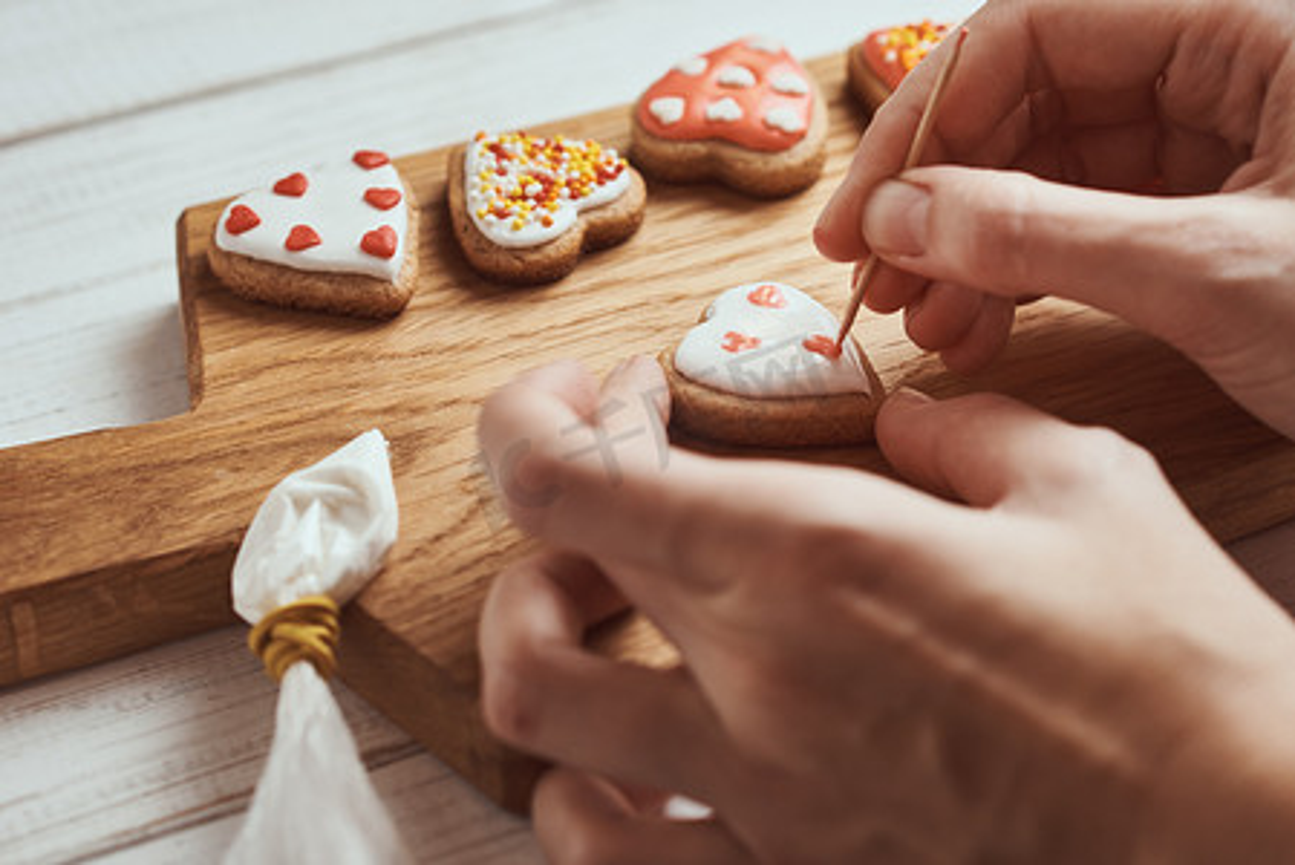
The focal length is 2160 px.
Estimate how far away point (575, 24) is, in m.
0.59
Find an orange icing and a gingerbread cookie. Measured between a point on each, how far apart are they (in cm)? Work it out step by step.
Orange icing: pixel (754, 99), depth ≈ 48.5 cm
Gingerbread cookie: pixel (771, 373), depth ≈ 42.3 cm
Gap in the image plane ≈ 6.3 cm
Depth gap = 48.5 - 42.3 = 6.2 cm
Total distance = sqrt(gap in the image plane^2 + depth gap^2) = sqrt(6.3^2 + 6.2^2) = 8.8 cm
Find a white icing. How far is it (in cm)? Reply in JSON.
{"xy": [771, 350], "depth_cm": 42.8}
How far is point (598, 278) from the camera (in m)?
0.46
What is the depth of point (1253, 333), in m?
0.39
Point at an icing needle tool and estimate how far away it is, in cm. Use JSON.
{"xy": [909, 162], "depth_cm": 40.8}
